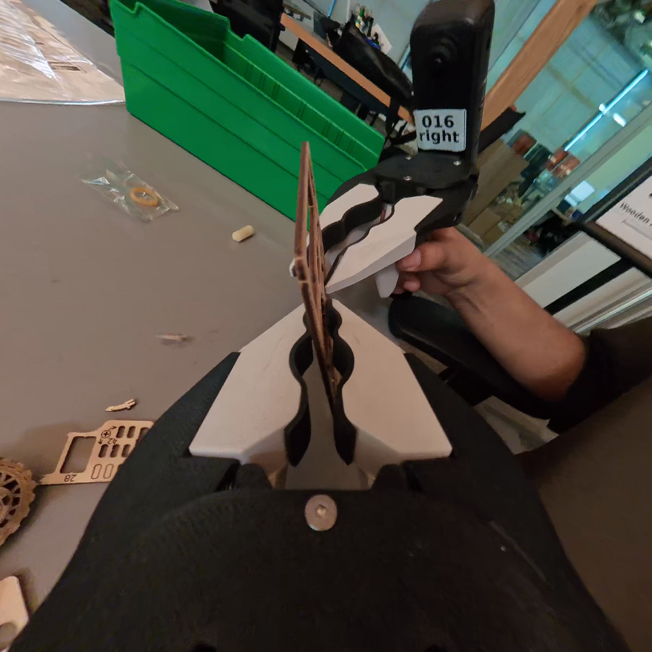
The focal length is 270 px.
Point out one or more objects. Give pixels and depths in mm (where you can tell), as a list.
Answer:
- cut-out plate (95, 451): 131 mm
- storage bin (225, 106): 280 mm
- table (88, 300): 174 mm
- short peg (242, 233): 274 mm
- small bag (136, 194): 245 mm
- parts sheet (310, 247)

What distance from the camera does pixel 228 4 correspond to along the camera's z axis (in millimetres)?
2188

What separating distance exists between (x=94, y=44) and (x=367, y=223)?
0.487 metres

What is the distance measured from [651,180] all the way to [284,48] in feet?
20.663

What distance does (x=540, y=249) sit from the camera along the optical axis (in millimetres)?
4804

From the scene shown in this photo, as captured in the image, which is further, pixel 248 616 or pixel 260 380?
pixel 260 380

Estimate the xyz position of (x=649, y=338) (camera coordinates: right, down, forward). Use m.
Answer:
(0.321, 0.012, 0.271)

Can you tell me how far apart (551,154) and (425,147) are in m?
5.952

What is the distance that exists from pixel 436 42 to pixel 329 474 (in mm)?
275

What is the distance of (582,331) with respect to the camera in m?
2.376

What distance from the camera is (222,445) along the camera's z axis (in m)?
0.065

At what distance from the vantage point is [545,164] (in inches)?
166.79

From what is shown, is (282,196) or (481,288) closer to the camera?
(481,288)

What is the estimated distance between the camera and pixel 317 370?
8.96 inches

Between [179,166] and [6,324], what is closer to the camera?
[6,324]

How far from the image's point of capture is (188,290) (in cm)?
21.4

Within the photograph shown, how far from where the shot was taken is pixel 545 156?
430.4 centimetres

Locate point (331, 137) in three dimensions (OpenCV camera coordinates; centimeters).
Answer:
(0.9, -30.5, 44.3)
